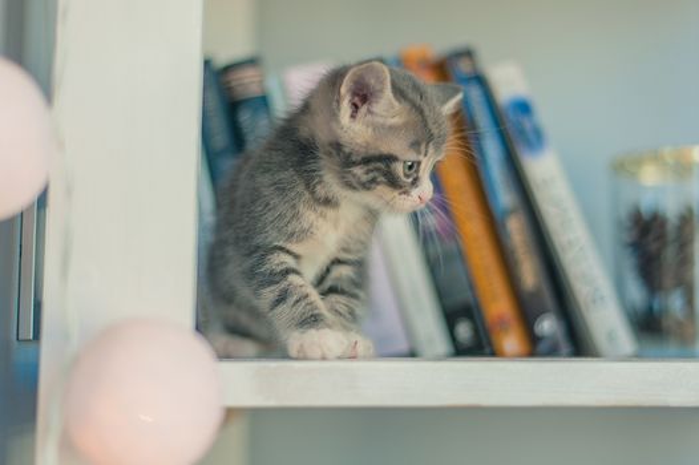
Please report the distance between the lens and the orange book at (476, 226).
A: 2214 mm B: 762 mm C: 3775 mm D: 1299 mm
=> B
Determine the physical width of the gray tabby kitten at (322, 213).
A: 180 mm B: 85 mm
=> B
Quick question, how long is the dark blue book at (510, 209)?
A: 1435 mm B: 743 mm C: 199 mm D: 385 mm
=> C
In the actual world, the dark blue book at (510, 209) is how far from the white book at (562, 219)?
A: 70 mm B: 34 mm
=> B
So how long's the white book at (562, 219)?
A: 49 mm B: 98 mm C: 24 mm D: 198 mm
=> D
